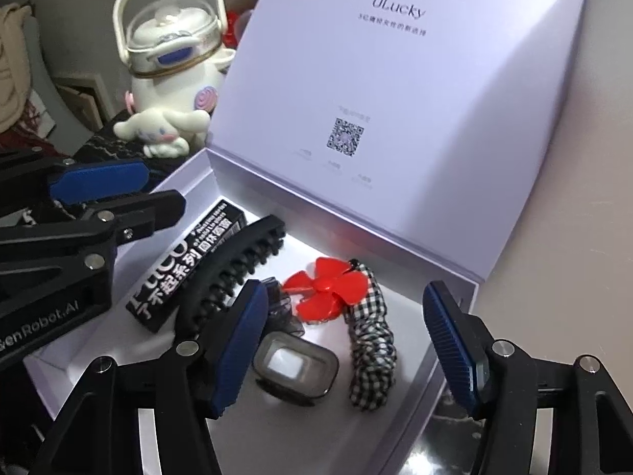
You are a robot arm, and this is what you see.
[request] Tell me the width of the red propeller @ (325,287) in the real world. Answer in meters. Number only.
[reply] 0.045
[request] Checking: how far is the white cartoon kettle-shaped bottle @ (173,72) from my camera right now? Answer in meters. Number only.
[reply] 0.193
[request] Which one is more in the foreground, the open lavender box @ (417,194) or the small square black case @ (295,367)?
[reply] small square black case
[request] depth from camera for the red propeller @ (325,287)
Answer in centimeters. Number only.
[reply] 18.8
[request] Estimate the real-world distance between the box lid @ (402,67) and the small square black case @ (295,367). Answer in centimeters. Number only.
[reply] 17.5
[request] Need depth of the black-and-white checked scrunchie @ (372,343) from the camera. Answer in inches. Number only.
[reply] 6.5
